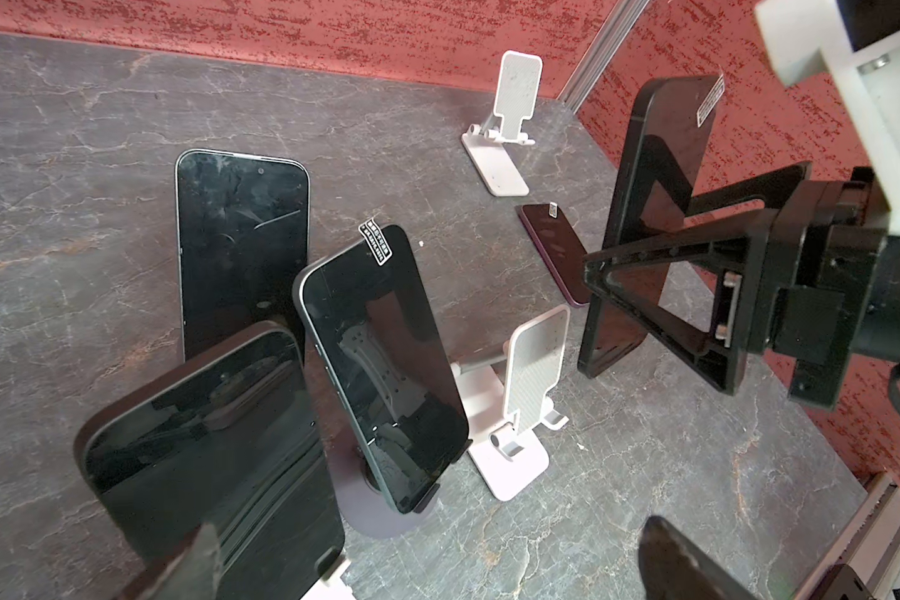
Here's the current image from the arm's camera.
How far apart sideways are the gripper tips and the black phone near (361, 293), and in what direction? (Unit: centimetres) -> left by 3.2 cm
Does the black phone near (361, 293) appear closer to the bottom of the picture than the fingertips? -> no
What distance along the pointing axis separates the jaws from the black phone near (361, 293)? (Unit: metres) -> 0.130 m
